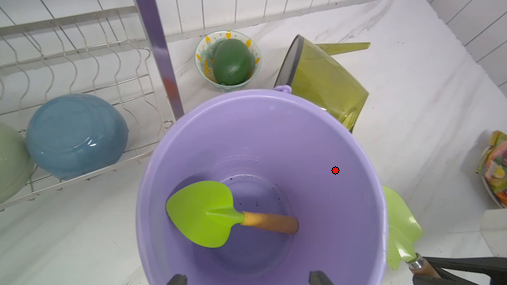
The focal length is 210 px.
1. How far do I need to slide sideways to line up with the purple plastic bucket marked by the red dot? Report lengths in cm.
9.8 centimetres to the right
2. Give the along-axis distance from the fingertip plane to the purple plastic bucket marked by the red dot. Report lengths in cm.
12.8 centimetres
